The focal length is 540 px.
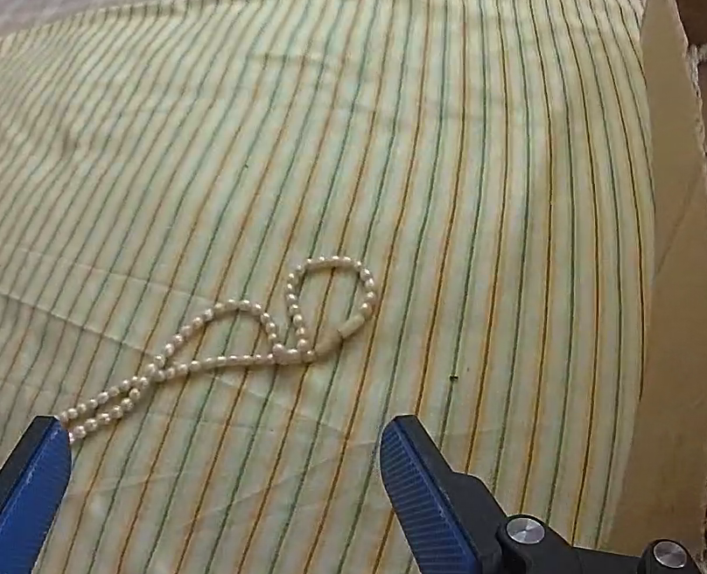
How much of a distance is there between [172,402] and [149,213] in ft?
0.26

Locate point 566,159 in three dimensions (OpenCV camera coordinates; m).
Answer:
(0.085, -0.048, 0.196)

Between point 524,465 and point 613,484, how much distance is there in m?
0.03

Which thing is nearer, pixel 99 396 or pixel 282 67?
pixel 99 396

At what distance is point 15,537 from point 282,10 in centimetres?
27.0

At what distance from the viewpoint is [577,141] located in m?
0.20

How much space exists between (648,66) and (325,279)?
17.6 cm

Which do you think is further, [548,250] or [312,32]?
[312,32]

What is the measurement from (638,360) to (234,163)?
0.548ft

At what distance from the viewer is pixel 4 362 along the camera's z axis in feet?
0.57

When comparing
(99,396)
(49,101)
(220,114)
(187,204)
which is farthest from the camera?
(49,101)

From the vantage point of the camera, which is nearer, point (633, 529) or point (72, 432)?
point (633, 529)

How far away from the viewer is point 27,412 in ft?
0.54

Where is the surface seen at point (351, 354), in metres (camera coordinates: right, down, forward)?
(0.000, 0.021, 0.167)

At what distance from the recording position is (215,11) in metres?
0.27

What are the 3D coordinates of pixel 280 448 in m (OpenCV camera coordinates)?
(-0.020, 0.048, 0.155)

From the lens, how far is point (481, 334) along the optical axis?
0.17 m

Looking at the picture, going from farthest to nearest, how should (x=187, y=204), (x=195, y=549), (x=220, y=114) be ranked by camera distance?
(x=220, y=114), (x=187, y=204), (x=195, y=549)

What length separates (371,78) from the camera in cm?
22.8

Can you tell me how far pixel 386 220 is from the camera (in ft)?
0.62

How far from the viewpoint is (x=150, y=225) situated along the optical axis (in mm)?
197

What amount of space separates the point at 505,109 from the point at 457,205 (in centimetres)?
5.6

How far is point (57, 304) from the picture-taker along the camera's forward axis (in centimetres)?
18.3
